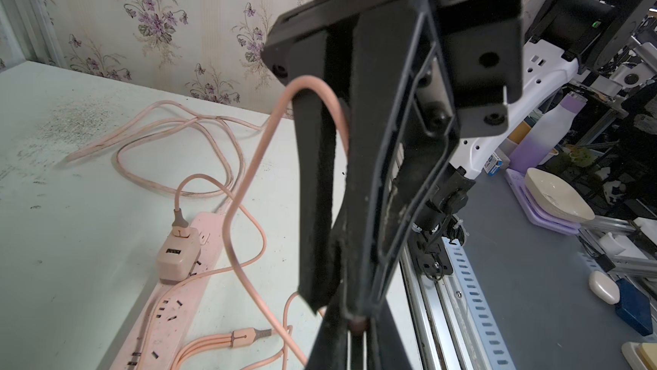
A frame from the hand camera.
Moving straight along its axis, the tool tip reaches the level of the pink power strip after 98 mm.
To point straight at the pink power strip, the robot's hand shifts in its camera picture down.
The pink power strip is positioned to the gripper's left.
